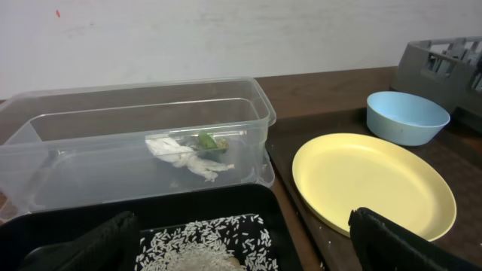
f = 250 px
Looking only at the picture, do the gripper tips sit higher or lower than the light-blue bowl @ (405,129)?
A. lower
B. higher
A
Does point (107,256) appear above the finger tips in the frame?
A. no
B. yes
A
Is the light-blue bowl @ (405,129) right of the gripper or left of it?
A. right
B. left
A
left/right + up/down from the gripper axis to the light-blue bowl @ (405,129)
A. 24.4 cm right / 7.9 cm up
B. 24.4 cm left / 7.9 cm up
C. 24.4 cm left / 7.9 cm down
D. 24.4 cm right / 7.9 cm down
D
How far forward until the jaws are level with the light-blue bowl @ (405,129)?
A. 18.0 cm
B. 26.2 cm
B
